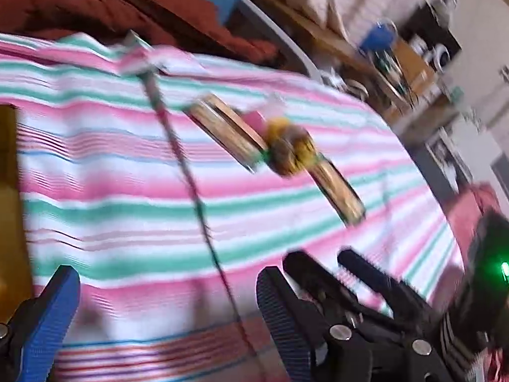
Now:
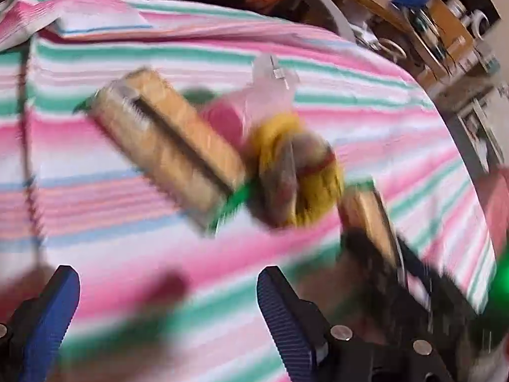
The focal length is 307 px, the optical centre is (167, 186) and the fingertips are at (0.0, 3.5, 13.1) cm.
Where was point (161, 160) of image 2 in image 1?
[228, 135]
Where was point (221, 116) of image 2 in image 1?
[252, 118]
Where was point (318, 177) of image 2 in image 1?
[302, 142]
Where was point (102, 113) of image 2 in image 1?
[195, 112]
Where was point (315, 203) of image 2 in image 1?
[302, 157]
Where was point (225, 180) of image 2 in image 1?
[258, 145]
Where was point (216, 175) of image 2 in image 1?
[254, 143]
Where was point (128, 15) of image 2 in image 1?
[194, 64]
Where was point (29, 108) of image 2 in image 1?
[162, 106]
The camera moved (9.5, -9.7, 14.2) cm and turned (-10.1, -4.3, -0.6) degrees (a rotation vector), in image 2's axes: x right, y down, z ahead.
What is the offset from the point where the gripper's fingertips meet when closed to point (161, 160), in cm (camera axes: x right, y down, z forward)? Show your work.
Match in image 1: (228, 135)
Lens distortion: small
Corrected for the turn = (228, 135) rotated by (10.1, 4.3, 0.6) degrees = (257, 76)
Parallax in x = 257 - 161 = 96 px
Pixels from centre = 257 - 167 = 90 px
Depth = (focal length × move right - pixels from centre × move ahead) / parallax = (307 × 9.5 - 90 × 14.2) / 96 = (2916.5 - 1278) / 96 = 1638.5 / 96 = 17.1 cm
Right of the camera = (x - centre x) × depth / focal length = (161 - 167) × 17.1 / 307 = -0.3 cm
Down from the camera = (y - centre y) × depth / focal length = (160 - 186) × 17.1 / 307 = -1.4 cm
From the fingertips = (right, down, depth) - fingertips = (-0.3, -1.4, 17.1) - (0.0, 3.5, 13.1) = (-0.3, -4.9, 4.0) cm
Would closing now pinch that exact spot? no
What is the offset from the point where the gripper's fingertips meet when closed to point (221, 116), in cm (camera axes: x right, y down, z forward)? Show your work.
Match in image 1: (252, 118)
Lens distortion: too large to triangulate
Depth by eye ≈ 18.1 cm
Right of the camera = (x - centre x) × depth / focal length = (221 - 167) × 18.1 / 307 = 3.2 cm
Down from the camera = (y - centre y) × depth / focal length = (116 - 186) × 18.1 / 307 = -4.1 cm
From the fingertips = (right, down, depth) - fingertips = (3.2, -4.1, 18.1) - (0.0, 3.5, 13.1) = (3.2, -7.6, 5.0) cm
Would closing now pinch that exact spot? no
